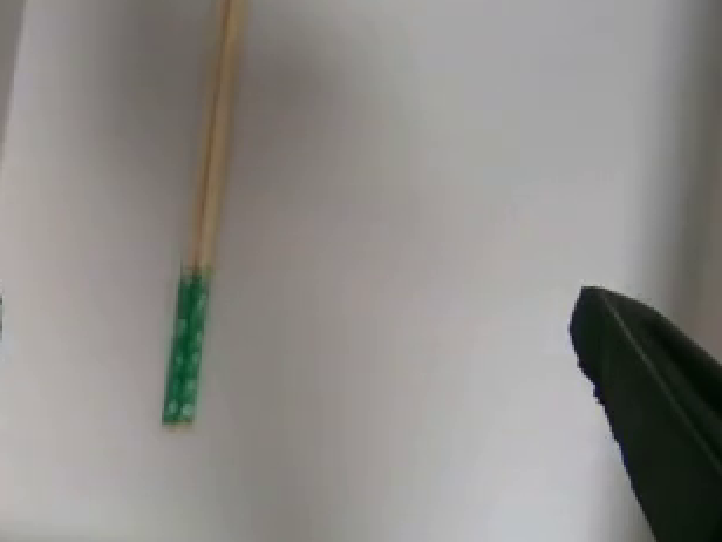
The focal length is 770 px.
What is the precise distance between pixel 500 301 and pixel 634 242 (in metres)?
0.069

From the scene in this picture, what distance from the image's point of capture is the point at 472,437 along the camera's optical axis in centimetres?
37.2

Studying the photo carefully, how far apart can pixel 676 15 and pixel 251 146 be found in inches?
8.21

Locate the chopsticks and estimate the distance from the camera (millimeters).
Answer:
[202,209], 366 millimeters

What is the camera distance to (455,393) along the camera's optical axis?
0.375 meters

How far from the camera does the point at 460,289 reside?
15.04 inches

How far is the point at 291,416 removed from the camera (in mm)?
363

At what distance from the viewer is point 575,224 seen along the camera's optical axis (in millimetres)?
390

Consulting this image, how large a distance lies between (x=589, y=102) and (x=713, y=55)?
0.054m

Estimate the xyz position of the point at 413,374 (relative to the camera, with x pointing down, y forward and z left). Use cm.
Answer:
(5.0, 37.4, -2.4)

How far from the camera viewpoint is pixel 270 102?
0.371 meters

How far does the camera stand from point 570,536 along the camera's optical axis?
369 mm

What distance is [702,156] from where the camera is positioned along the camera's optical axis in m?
0.374

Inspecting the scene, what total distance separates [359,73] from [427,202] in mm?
69

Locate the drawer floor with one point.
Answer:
[451,421]

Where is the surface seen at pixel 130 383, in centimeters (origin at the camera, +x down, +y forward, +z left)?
(5.4, 35.2, 11.1)
